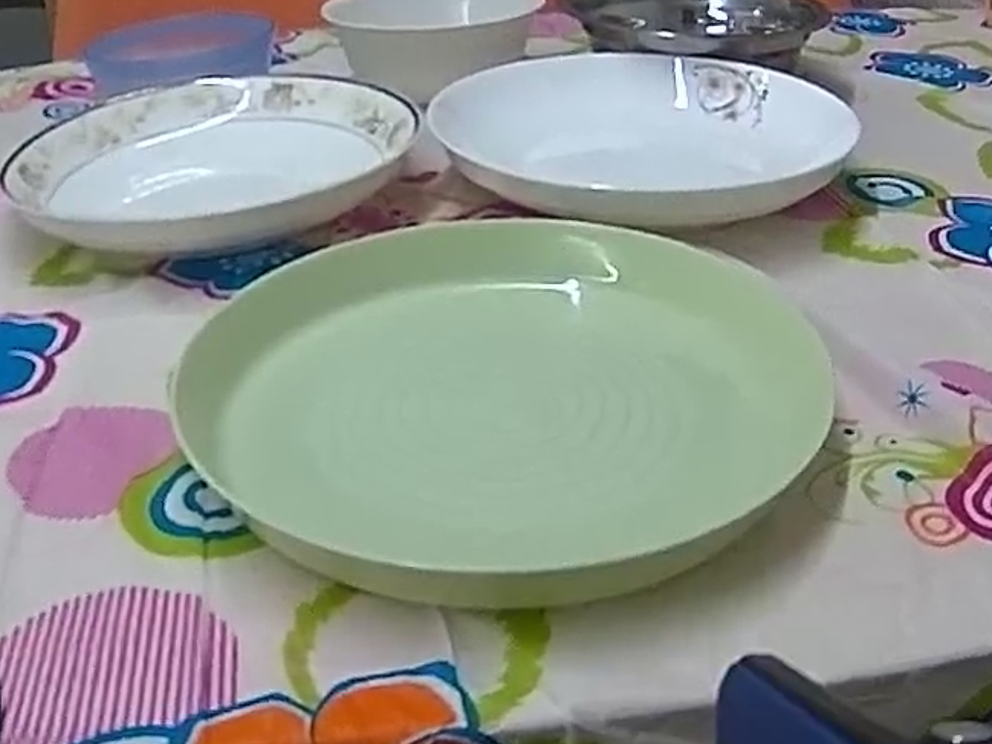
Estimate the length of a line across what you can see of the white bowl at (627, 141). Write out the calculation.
Physical size ~ 17.4 cm
Opposite edges: (430, 125), (848, 157)
Size in pixels = sqrt((848 - 430)**2 + (157 - 125)**2) = 419 px
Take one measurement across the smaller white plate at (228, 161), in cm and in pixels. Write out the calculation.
Physical size ~ 17.4 cm
Opposite edges: (14, 204), (417, 125)
Size in pixels = sqrt((417 - 14)**2 + (204 - 125)**2) = 411 px
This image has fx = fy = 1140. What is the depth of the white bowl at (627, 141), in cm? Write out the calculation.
Depth = focal length * physical size / size in pixels = 1140 * 17.4 / 419 = 47.3 cm
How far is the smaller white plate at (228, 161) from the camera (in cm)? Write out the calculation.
Depth = focal length * physical size / size in pixels = 1140 * 17.4 / 411 = 48.3 cm
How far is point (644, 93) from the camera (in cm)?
52.4
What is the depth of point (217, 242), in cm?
40.6
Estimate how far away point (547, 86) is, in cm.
52.1
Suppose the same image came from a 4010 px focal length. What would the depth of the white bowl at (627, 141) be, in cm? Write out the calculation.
Depth = focal length * physical size / size in pixels = 4010 * 17.4 / 419 = 166.5 cm
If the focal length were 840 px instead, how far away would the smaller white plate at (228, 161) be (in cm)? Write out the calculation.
Depth = focal length * physical size / size in pixels = 840 * 17.4 / 411 = 35.6 cm
